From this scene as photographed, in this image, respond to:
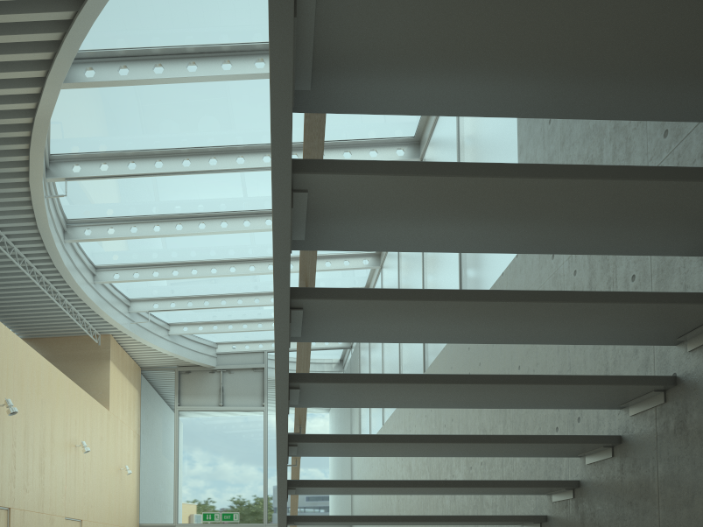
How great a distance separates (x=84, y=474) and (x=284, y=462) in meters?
9.23

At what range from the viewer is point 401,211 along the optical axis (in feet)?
7.42

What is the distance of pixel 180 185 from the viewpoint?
971 centimetres

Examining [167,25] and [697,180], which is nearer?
[697,180]

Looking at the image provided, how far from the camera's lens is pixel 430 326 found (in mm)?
2739

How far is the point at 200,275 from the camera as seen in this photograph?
1211cm

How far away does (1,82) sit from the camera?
6.73m

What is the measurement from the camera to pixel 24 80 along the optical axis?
6.75m

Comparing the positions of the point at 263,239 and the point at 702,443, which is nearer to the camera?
the point at 702,443

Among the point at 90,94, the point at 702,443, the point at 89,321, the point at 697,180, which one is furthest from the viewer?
the point at 89,321

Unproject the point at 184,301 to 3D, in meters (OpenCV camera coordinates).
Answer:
(-2.99, 0.65, 13.70)

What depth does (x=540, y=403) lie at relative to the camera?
128 inches

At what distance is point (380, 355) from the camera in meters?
12.1

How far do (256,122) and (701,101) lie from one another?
6.82 metres

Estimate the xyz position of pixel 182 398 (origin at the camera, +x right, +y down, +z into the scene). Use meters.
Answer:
(-3.77, 2.89, 16.47)

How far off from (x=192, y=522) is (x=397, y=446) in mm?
13466

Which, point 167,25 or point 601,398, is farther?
point 167,25

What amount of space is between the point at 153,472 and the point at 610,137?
1400cm

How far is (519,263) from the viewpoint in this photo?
5128 millimetres

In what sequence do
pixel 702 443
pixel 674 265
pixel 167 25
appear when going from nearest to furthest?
pixel 702 443, pixel 674 265, pixel 167 25

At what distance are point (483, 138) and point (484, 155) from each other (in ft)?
0.47

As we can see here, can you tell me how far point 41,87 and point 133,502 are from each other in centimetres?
1037

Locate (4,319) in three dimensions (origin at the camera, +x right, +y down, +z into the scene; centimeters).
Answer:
(-579, 88, 1255)
